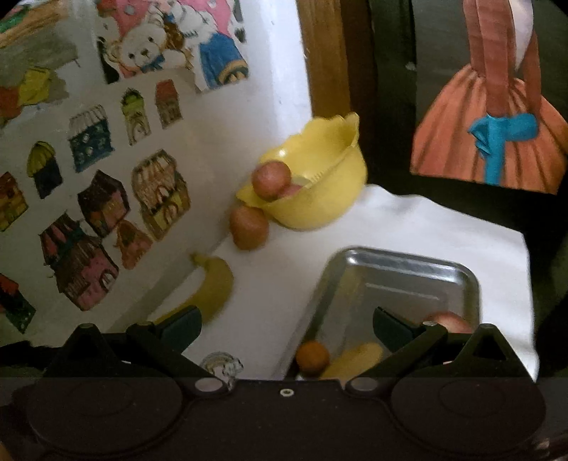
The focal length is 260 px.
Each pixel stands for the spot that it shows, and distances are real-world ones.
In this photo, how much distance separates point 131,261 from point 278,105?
396mm

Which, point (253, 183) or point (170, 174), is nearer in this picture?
point (170, 174)

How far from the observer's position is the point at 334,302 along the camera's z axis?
12.34 inches

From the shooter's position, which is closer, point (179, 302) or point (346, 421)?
point (346, 421)

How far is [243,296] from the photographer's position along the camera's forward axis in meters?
0.34

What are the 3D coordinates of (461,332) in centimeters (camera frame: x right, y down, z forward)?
(16.3, 8.2, 19.8)

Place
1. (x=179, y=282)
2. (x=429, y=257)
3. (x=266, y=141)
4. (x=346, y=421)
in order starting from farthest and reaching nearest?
(x=266, y=141)
(x=179, y=282)
(x=429, y=257)
(x=346, y=421)

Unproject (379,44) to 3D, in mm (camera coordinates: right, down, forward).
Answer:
(224, -476, 471)

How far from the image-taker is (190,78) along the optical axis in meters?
0.29

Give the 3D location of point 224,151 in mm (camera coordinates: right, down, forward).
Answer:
(-97, -145, 394)

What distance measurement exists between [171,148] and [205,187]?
86 millimetres

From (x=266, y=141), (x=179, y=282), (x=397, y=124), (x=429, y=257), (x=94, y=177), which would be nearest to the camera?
(x=94, y=177)

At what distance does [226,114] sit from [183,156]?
0.11 meters

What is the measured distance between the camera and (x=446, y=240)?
14.14 inches

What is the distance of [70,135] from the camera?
184 mm

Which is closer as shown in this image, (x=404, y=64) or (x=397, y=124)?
(x=404, y=64)

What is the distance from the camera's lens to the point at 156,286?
0.33 meters

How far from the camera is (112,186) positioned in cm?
24.9

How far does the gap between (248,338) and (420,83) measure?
66.6 cm

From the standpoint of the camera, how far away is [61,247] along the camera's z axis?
20.8 centimetres

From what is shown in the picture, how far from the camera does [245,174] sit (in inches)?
17.80

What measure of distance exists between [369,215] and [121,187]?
1.217ft

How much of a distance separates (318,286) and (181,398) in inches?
11.10
